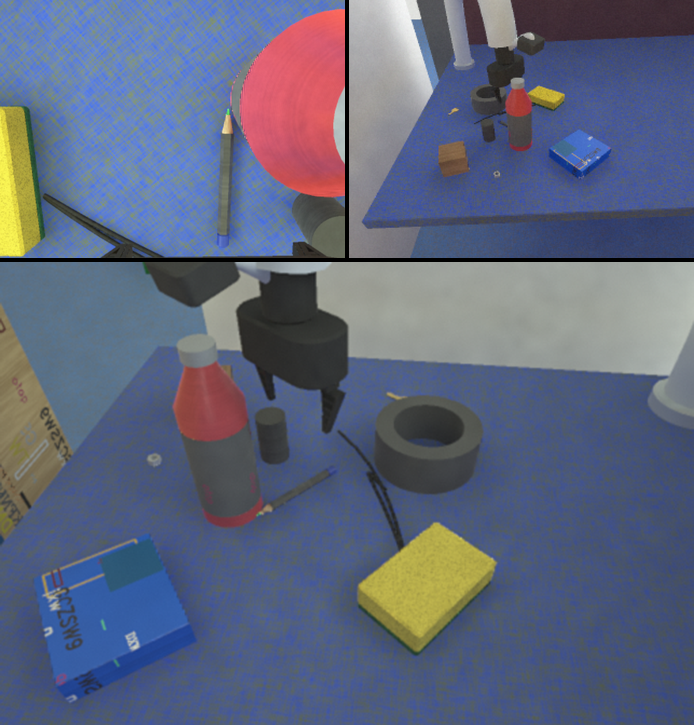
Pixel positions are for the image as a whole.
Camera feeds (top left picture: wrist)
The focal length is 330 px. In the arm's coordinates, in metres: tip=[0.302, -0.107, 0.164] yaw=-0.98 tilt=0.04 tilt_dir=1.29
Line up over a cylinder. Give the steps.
Cylinder: pixel (329, 227)
Spot straight below the gripper: (215, 183)
Offset right in the image ≈ 0.067 m
Offset up in the image ≈ -0.011 m
Image right, in the arm's axes = (cos(yaw), sin(yaw)) = (cos(-0.98), sin(-0.98)) = (0.557, -0.830)
Image up, in the arm's axes = (-sin(yaw), cos(yaw)) = (0.830, 0.557)
Move = offset right · image right + offset up · image up = 0.067 · (0.557, -0.830) + (-0.011) · (0.830, 0.557) = (0.028, -0.062) m
Target = tip + move = (0.302, -0.107) + (0.028, -0.062) = (0.330, -0.169) m
Length of the move = √(0.028² + (-0.062)²) = 0.068 m
Lined up before the move (within 0.02 m)? 0.068 ≥ 0.02, so no
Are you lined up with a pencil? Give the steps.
Pencil: pixel (225, 182)
Spot straight below the gripper: (215, 183)
Offset right in the image ≈ 0.007 m
Offset up in the image ≈ 0.004 m
Image right, in the arm's axes = (cos(yaw), sin(yaw)) = (cos(-0.98), sin(-0.98)) = (0.557, -0.830)
Image up, in the arm's axes = (-sin(yaw), cos(yaw)) = (0.830, 0.557)
Move = offset right · image right + offset up · image up = 0.007 · (0.557, -0.830) + 0.004 · (0.830, 0.557) = (0.007, -0.004) m
Target = tip + move = (0.302, -0.107) + (0.007, -0.004) = (0.309, -0.111) m
Length of the move = √(0.007² + (-0.004)²) = 0.008 m
Lined up (within 0.02 m)? 0.008 < 0.02, so yes
